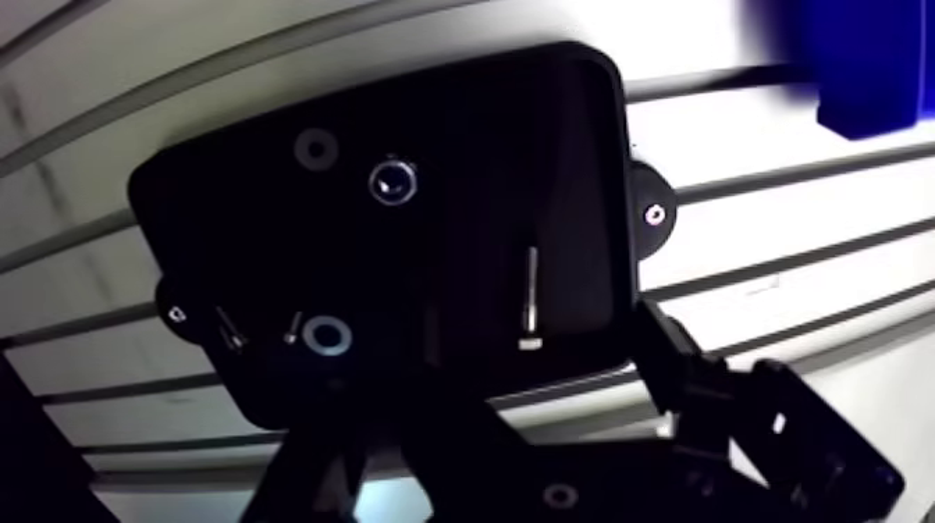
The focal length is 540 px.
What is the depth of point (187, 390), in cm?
27.3
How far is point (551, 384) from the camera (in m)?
0.248
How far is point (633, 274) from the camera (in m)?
0.220
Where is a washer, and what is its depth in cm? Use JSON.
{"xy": [327, 334], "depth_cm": 24.2}
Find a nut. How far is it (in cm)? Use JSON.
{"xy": [395, 181], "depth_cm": 20.1}
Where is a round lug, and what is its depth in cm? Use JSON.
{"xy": [650, 213], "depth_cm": 21.1}
